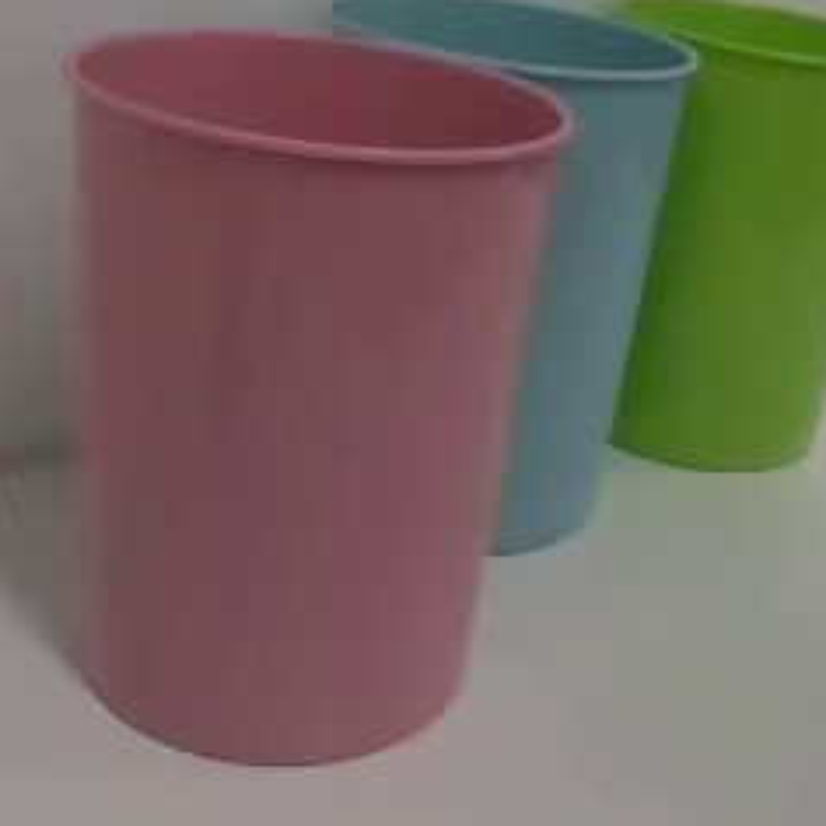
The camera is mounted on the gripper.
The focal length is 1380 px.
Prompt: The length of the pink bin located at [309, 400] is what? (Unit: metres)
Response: approximately 0.270 m

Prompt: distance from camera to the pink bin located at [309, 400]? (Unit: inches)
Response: approximately 16.4 in

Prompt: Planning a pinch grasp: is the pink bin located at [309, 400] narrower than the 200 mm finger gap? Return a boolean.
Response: true

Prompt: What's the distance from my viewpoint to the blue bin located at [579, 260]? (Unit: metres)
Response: approximately 0.573 m

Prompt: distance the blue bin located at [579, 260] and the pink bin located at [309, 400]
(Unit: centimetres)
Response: approximately 19.1 cm

